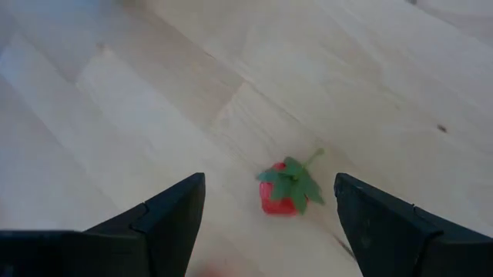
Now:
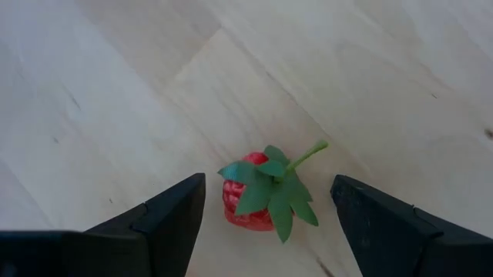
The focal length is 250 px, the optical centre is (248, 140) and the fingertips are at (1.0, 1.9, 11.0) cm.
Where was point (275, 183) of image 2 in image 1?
[293, 180]
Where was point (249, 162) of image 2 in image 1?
[275, 169]
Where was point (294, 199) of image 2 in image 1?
[306, 188]
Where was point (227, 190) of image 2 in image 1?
[262, 188]
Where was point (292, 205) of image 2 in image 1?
[305, 192]
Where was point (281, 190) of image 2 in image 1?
[297, 184]
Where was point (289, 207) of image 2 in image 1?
[303, 194]
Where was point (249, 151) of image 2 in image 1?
[273, 161]
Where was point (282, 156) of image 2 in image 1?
[296, 162]
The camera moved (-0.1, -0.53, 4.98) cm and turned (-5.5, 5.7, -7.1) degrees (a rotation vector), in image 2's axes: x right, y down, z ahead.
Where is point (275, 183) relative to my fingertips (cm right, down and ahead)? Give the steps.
In image 1: (293, 180)
Lens distortion: small
With the camera's turn undone = (293, 180) rotated by (5.5, -5.7, 7.1) degrees = (264, 159)
Disparity in y = 159 - 183 = -24 px
Pixels from centre = 159 - 140 = 19 px
Depth = (focal length * move down - pixels from centre * move ahead) / disparity = (250 * (-0.53) - 19 * 4.98) / (-24) = (-132.5 - 94.62) / (-24) = -227.12 / (-24) = 9.5 cm
Right of the camera = (x - centre x) * depth / focal length = (275 - 248) * 9.5 / 250 = 1.0 cm
Down from the camera = (y - centre y) * depth / focal length = (183 - 140) * 9.5 / 250 = 1.6 cm
From the fingertips = (right, down, depth) - fingertips = (1.0, 1.6, 9.5) - (1.0, 1.9, 11.0) = (0.0, -0.3, -1.5) cm
Would the fingertips close on that exact spot? yes
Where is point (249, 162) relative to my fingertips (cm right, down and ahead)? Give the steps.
In image 1: (275, 169)
Lens distortion: small
With the camera's turn undone = (275, 169) rotated by (5.5, -5.7, 7.1) degrees = (248, 146)
Disparity in y = 146 - 162 = -16 px
Pixels from centre = 146 - 140 = 6 px
Depth = (focal length * move down - pixels from centre * move ahead) / disparity = (250 * (-0.53) - 6 * 4.98) / (-16) = (-132.5 - 29.88) / (-16) = -162.38 / (-16) = 10.1 cm
Right of the camera = (x - centre x) * depth / focal length = (249 - 248) * 10.1 / 250 = 0.0 cm
Down from the camera = (y - centre y) * depth / focal length = (162 - 140) * 10.1 / 250 = 0.9 cm
From the fingertips = (right, down, depth) - fingertips = (0.0, 0.9, 10.1) - (1.0, 1.9, 11.0) = (-1.0, -1.0, -0.9) cm
Would the fingertips close on that exact spot? maybe
